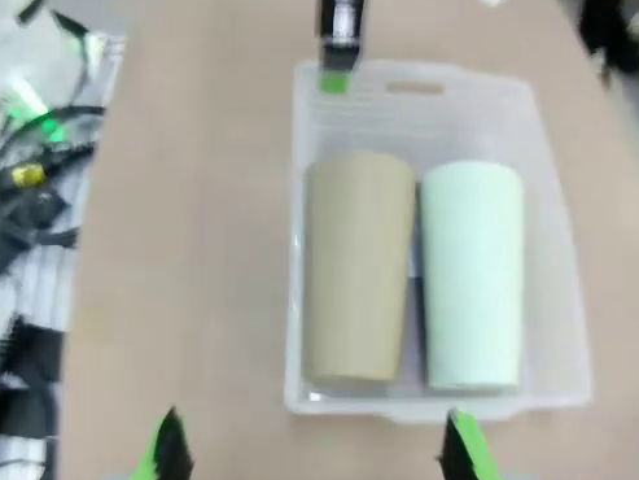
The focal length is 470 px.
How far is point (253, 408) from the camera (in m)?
0.348
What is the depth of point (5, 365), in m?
0.457
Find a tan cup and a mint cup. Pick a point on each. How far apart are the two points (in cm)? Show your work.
Tan cup: at (357, 266), depth ≈ 30.3 cm
Mint cup: at (469, 271), depth ≈ 31.1 cm
Gap in the image plane ≈ 7.9 cm
Depth gap = 31.1 − 30.3 = 0.8 cm
Distance = √(gap in the image plane² + depth gap²) = √(7.9² + 0.8²) = 7.9 cm
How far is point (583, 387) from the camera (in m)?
0.284
